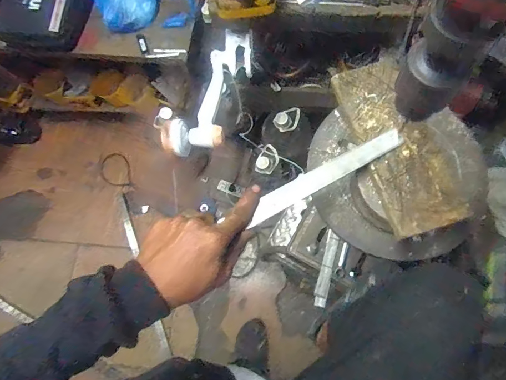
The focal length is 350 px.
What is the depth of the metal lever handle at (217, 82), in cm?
77.1
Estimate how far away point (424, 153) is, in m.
0.420
